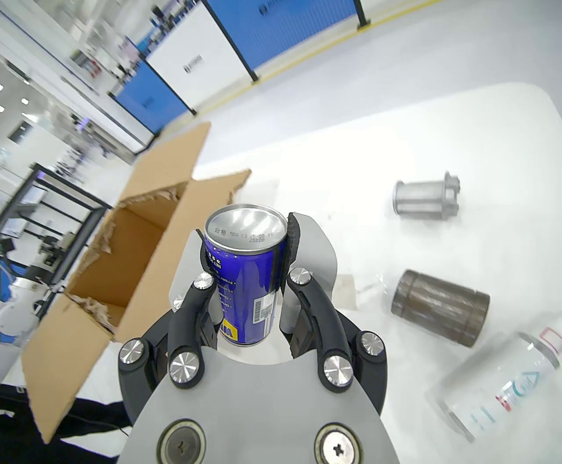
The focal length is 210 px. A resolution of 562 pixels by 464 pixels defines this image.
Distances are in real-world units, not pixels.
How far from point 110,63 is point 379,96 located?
4931 mm

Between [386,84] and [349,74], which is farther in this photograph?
[349,74]

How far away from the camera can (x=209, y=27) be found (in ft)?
7.906

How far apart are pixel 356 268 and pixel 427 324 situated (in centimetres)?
11.2

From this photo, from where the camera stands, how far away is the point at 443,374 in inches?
7.44

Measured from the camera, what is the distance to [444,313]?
173mm

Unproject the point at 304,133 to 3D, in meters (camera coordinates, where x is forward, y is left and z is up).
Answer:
(1.646, -0.311, 0.758)

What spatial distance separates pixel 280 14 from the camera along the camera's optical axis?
208.0 centimetres

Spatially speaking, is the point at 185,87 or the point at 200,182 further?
the point at 185,87

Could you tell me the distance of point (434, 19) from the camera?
1.383m

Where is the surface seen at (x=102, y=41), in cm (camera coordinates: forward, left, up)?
(355.4, 288.9, 342.0)

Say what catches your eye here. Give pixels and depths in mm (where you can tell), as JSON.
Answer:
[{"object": "silver fitting", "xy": [426, 200], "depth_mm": 251}, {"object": "blue drink can", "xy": [242, 281]}]

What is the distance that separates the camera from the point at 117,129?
4097 millimetres

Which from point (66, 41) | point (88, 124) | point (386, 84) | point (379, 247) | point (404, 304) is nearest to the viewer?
point (404, 304)

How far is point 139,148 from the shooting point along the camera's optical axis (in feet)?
14.915

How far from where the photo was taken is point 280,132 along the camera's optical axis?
185.8 centimetres

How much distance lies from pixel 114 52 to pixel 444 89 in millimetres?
5222

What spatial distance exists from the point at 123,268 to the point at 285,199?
41.5 centimetres
